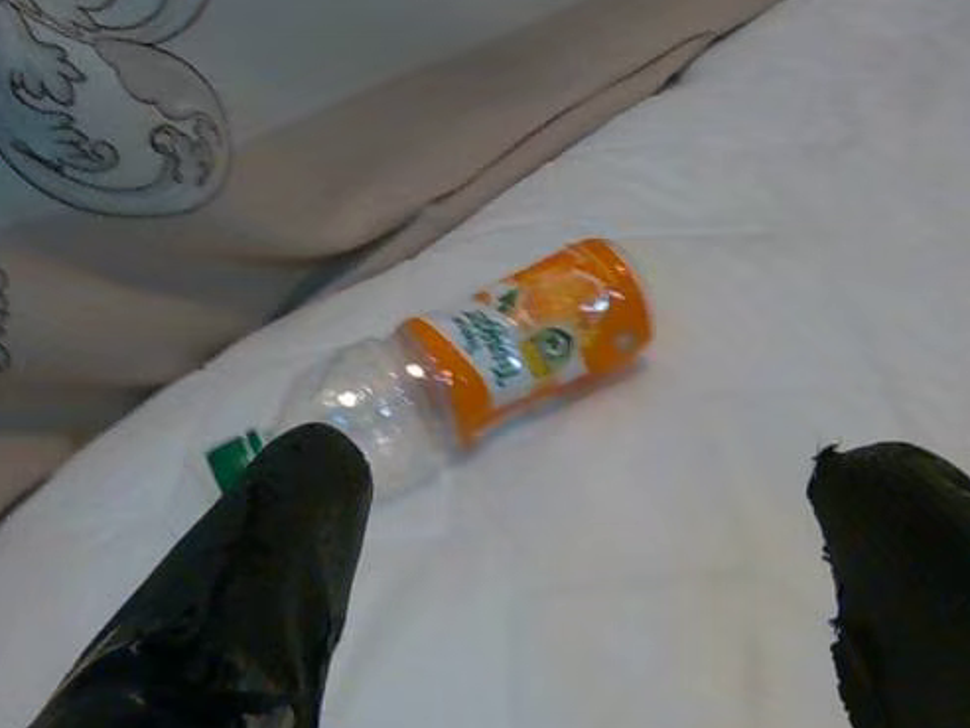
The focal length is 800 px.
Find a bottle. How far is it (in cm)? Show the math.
Pixel: (418, 393)
Opposite edges: (432, 315), (489, 429)
Span in pixels = sqrt((489 - 432)^2 + (429 - 315)^2) = 127 px
Actual span: about 5.0 cm
Distance from the camera = focal length * actual span / span in pixels = 800 * 5.0 / 127 = 31.5 cm
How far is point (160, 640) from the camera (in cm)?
6.4
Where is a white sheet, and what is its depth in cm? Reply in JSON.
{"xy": [888, 212], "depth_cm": 43.5}
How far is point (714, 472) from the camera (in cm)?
31.1
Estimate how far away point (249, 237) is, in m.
0.38
